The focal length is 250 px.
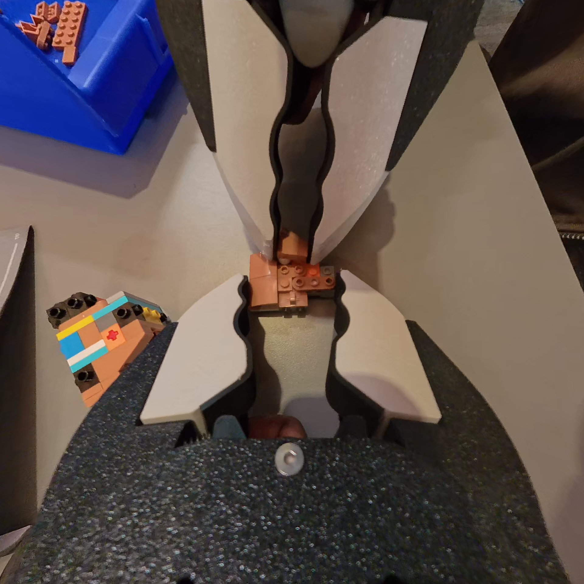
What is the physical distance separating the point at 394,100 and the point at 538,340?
157 mm

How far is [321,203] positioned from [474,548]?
4.23 inches

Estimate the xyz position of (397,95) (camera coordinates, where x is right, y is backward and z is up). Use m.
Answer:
(0.035, -0.082, 0.066)

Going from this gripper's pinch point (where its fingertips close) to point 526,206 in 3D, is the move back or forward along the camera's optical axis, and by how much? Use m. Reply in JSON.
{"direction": "forward", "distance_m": 0.023}

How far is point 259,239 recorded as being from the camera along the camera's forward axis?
4.73 inches

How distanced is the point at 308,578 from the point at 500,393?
0.152 metres

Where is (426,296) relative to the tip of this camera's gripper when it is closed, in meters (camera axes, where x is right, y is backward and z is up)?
(0.083, -0.006, -0.012)

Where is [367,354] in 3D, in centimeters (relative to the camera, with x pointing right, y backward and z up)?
(2.4, -7.8, -2.0)

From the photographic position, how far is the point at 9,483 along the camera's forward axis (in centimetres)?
12.0

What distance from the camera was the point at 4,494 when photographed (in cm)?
11.9

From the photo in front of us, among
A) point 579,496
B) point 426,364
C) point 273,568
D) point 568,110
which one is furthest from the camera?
point 568,110

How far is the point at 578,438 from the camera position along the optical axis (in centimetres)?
13.1

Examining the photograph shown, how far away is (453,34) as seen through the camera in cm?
7.3

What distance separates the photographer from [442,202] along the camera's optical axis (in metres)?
0.167

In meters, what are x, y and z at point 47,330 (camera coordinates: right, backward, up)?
(-0.139, -0.139, -0.022)

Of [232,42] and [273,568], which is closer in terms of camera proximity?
[273,568]

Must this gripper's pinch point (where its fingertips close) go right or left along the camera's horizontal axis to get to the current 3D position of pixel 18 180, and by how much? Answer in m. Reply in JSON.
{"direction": "left", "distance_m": 0.182}

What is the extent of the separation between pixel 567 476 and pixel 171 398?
0.644 feet

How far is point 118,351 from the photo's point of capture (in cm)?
10.6

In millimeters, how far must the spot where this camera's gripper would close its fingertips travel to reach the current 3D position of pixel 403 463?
107

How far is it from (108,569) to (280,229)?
122mm

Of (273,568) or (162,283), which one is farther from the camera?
(162,283)

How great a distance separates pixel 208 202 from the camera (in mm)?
163

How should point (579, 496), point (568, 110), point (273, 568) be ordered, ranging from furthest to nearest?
point (568, 110), point (579, 496), point (273, 568)

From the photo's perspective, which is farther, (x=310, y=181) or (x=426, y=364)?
(x=310, y=181)

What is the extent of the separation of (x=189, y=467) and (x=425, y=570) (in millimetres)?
43

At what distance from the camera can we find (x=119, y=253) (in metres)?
0.152
